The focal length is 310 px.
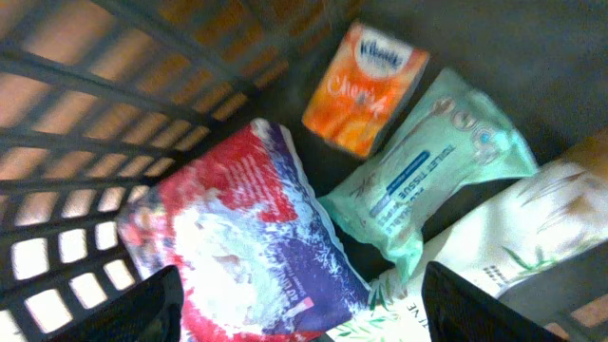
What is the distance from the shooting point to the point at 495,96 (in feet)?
0.66

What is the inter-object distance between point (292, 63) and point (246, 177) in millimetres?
85

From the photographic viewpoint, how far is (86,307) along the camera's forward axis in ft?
0.59

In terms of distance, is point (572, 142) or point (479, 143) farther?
point (572, 142)

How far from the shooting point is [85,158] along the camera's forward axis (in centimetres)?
16.4

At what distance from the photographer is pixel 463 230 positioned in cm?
19.6

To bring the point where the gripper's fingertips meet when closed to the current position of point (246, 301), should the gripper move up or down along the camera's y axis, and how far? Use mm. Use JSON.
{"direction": "down", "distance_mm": 43}

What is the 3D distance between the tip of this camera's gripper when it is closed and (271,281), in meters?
0.09

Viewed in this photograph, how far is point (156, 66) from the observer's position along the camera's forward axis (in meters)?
0.14

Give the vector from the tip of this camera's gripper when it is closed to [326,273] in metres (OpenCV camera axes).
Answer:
(0.013, 0.025, 0.082)

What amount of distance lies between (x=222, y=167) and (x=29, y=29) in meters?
0.10

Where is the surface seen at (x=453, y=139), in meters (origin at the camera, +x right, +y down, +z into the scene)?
(0.083, -0.018, 0.172)

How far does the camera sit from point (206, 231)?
0.603ft

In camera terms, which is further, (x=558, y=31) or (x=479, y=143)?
(x=558, y=31)

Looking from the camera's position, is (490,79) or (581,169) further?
(490,79)

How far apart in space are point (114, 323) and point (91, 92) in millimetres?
106

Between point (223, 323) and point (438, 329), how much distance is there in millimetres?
140

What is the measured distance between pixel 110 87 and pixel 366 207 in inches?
5.58

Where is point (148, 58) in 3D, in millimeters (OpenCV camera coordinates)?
(-68, -49, 133)

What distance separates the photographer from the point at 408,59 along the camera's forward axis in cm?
19.0

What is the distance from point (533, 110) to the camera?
19.7 cm

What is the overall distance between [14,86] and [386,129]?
0.590ft

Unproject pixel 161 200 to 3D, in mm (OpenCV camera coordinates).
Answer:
(-90, 18, 193)

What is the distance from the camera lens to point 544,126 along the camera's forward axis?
19.6 centimetres

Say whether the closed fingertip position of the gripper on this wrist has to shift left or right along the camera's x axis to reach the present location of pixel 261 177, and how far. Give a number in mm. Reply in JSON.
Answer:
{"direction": "left", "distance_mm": 25}
